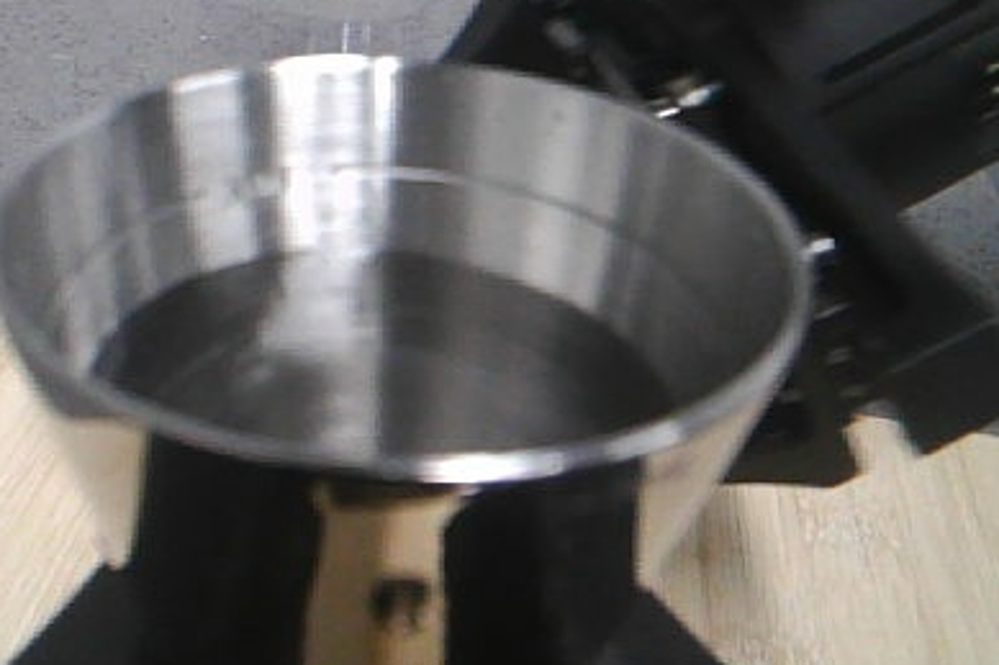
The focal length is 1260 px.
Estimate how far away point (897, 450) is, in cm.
29.7
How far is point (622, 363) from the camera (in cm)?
8.9
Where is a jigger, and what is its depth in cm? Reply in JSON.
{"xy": [432, 337], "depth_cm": 9.7}
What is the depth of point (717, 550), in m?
0.263
